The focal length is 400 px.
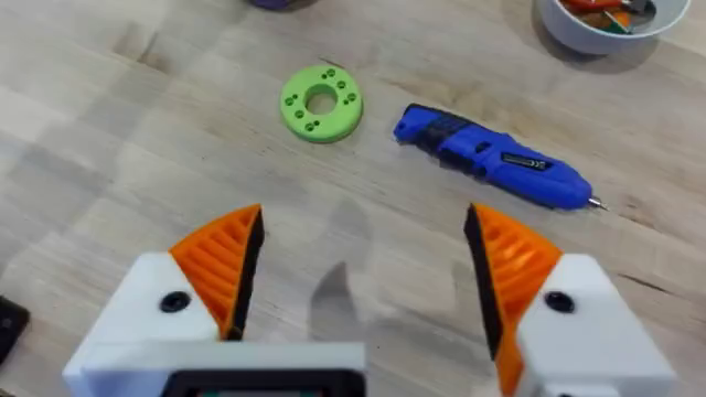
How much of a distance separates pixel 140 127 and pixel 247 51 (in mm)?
152

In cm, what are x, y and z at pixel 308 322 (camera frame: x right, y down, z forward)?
(-5.0, 13.0, 40.4)

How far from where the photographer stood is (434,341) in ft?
1.307

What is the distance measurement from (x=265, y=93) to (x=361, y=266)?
0.228m

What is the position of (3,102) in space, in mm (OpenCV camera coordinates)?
(-414, -106, 471)

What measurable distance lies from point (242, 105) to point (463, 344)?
1.156 feet

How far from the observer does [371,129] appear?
456 millimetres

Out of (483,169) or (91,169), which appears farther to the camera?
(91,169)

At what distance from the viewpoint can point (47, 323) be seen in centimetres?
40.8

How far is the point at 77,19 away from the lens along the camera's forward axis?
1.637 ft

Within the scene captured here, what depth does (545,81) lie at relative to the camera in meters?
0.469

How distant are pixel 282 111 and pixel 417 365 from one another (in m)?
0.297

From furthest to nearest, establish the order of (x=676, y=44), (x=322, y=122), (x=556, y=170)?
(x=676, y=44), (x=322, y=122), (x=556, y=170)

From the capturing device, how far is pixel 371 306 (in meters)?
0.408

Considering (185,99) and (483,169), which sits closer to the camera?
(483,169)

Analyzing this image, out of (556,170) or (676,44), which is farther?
(676,44)

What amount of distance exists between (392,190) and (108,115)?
33.7cm

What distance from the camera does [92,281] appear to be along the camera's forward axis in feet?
1.372

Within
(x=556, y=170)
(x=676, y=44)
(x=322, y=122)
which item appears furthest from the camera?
(x=676, y=44)

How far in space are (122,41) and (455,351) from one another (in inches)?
20.44

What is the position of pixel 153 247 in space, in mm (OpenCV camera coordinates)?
(-216, 58, 427)

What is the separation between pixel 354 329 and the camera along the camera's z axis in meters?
0.402

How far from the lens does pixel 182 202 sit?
1.436 ft
